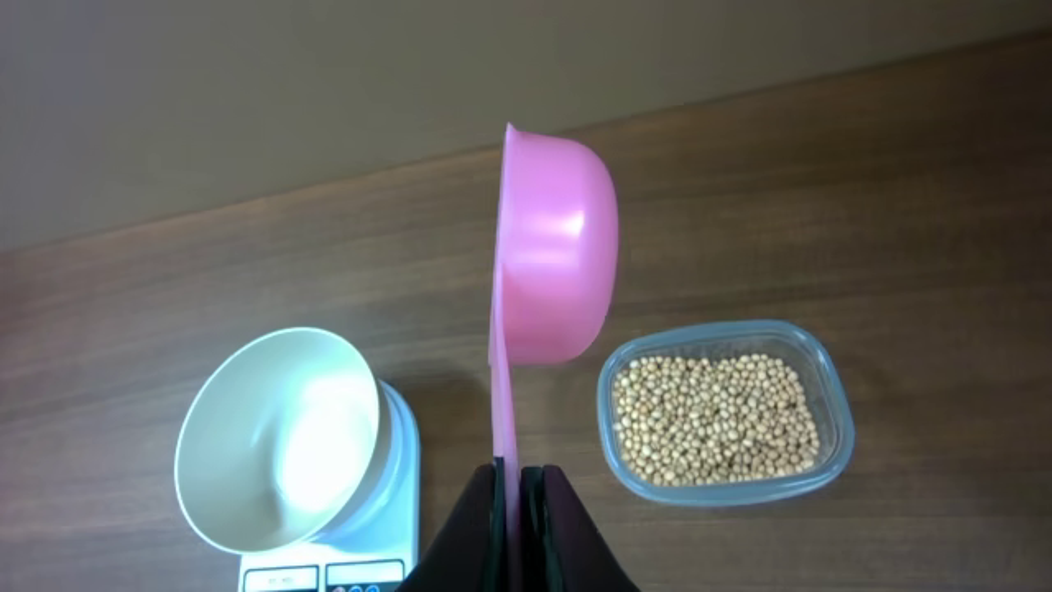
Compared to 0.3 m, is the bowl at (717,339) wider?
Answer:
Nope.
